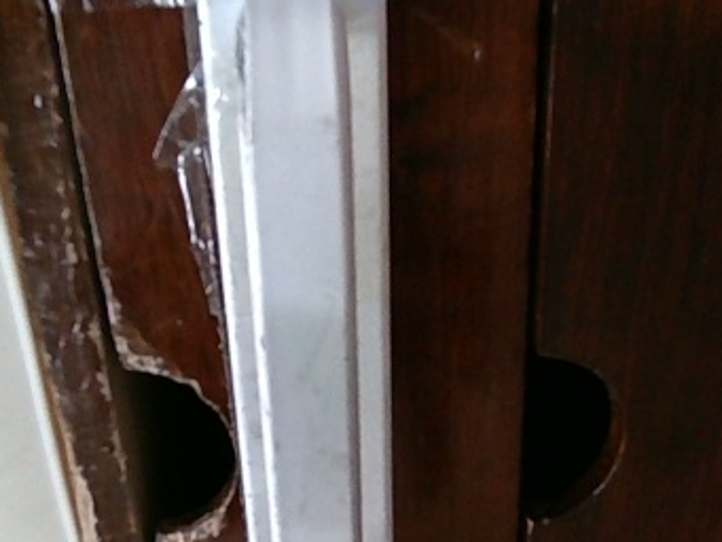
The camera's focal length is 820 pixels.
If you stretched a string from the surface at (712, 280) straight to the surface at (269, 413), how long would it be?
Approx. 0.090m.
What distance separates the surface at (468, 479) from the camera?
Approx. 0.171m.
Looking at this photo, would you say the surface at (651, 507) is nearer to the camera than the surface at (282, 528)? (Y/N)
N.
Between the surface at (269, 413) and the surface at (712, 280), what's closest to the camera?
The surface at (269, 413).
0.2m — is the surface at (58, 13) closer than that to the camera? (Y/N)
Y.
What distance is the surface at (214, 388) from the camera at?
Approx. 0.160m.
